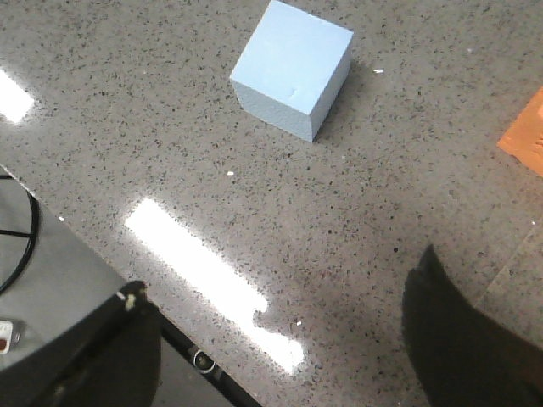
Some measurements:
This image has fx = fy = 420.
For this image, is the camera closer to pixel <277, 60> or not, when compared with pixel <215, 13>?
yes
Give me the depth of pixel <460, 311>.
9.0 centimetres
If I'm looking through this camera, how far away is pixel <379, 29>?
32.7 centimetres
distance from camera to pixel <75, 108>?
34.3 centimetres
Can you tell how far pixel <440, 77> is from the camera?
31.5 centimetres
